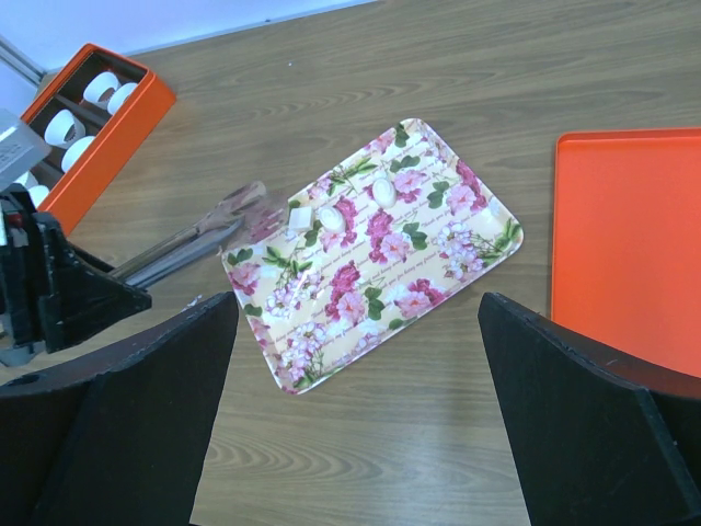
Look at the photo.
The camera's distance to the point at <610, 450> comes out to 0.076 m.
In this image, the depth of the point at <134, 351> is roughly 0.096 m.
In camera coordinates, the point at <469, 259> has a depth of 0.442 m.
